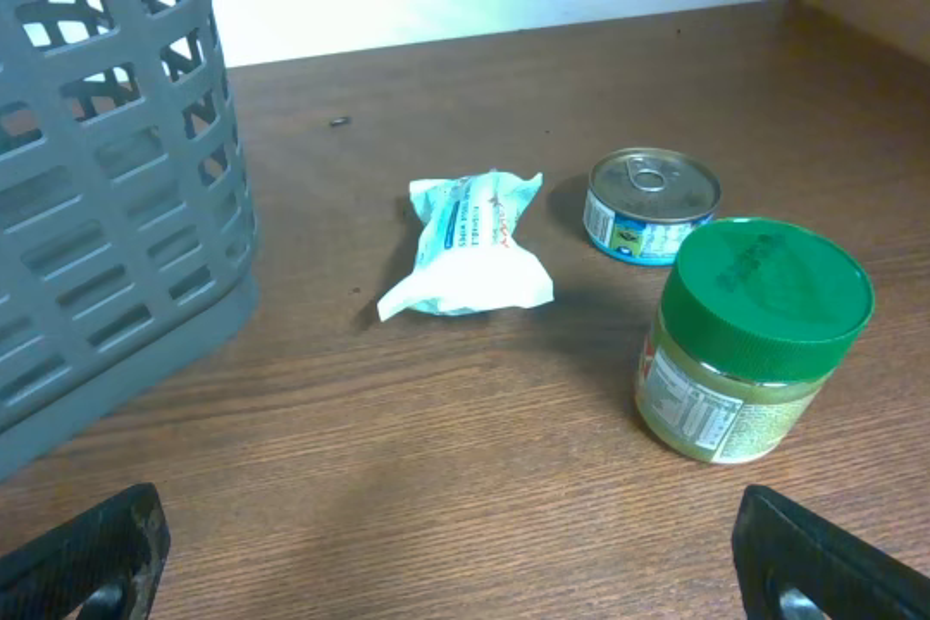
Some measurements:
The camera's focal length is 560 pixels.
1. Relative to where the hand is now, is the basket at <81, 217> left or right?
Looks like left.
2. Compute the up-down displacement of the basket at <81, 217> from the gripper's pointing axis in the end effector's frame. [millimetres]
A correction of 17 millimetres up.
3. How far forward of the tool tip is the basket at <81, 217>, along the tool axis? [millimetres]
Estimated 126 millimetres.
